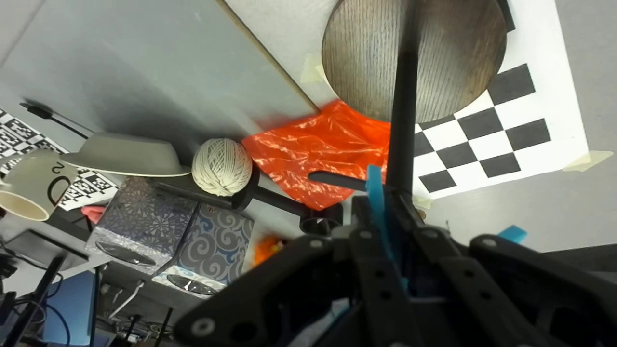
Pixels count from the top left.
<question>In this picture, how far from the camera is the twine ball located at (221, 169) in centimetres? Just the number.</question>
<answer>45.2</answer>
<question>What gripper opening do I need for the twine ball located at (221, 169) in centimetres? Just the number.</question>
<answer>7.6</answer>
